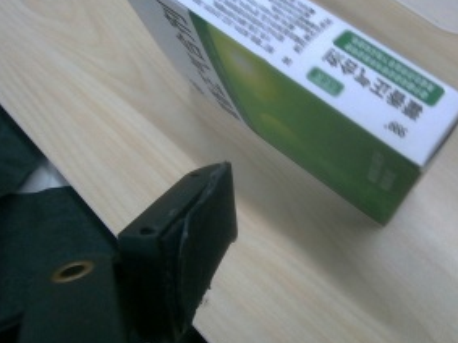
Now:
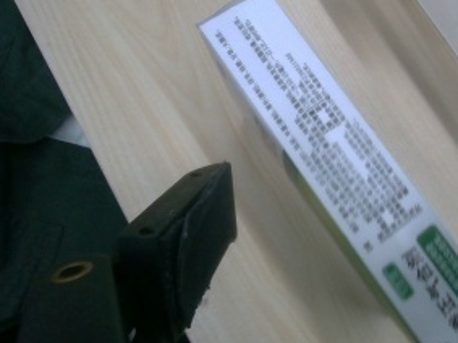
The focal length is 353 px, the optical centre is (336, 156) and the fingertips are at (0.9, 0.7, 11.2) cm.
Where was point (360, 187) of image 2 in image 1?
[266, 15]
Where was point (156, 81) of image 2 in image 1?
[99, 81]
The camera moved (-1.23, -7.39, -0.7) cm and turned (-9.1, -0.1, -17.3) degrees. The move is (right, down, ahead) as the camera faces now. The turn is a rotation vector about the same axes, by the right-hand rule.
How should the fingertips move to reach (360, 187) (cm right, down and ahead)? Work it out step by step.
In image 1: (266, 15)
Lens distortion: small
With the camera's turn undone = (266, 15) rotated by (9.1, 0.1, 17.3) degrees = (318, -70)
Disparity in y = -70 - 187 = -257 px
Pixels from centre = -70 - 156 = -226 px
Depth = (focal length * move down - pixels from centre * move ahead) / disparity = (353 * (-7.39) - (-226) * (-0.7)) / (-257) = (-2608.67 - 158.2) / (-257) = -2766.87 / (-257) = 10.8 cm
Right of the camera = (x - centre x) * depth / focal length = (360 - 336) * 10.8 / 353 = 0.7 cm
Down from the camera = (y - centre y) * depth / focal length = (187 - 156) * 10.8 / 353 = 0.9 cm
From the fingertips = (right, down, depth) - fingertips = (0.7, 0.9, 10.8) - (0.9, 0.7, 11.2) = (-0.2, 0.2, -0.4) cm
Would the fingertips close on that exact spot? yes
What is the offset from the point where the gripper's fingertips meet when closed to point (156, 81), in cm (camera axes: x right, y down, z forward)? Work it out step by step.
In image 1: (99, 81)
Lens distortion: small
With the camera's turn undone = (99, 81) rotated by (9.1, 0.1, 17.3) degrees = (128, -52)
Disparity in y = -52 - 81 = -133 px
Pixels from centre = -52 - 156 = -208 px
Depth = (focal length * move down - pixels from centre * move ahead) / disparity = (353 * (-7.39) - (-208) * (-0.7)) / (-133) = (-2608.67 - 145.6) / (-133) = -2754.27 / (-133) = 20.7 cm
Right of the camera = (x - centre x) * depth / focal length = (156 - 336) * 20.7 / 353 = -10.6 cm
Down from the camera = (y - centre y) * depth / focal length = (81 - 156) * 20.7 / 353 = -4.4 cm
From the fingertips = (right, down, depth) - fingertips = (-10.6, -4.4, 20.7) - (0.9, 0.7, 11.2) = (-11.5, -5.1, 9.5) cm
Would the fingertips close on that exact spot? no
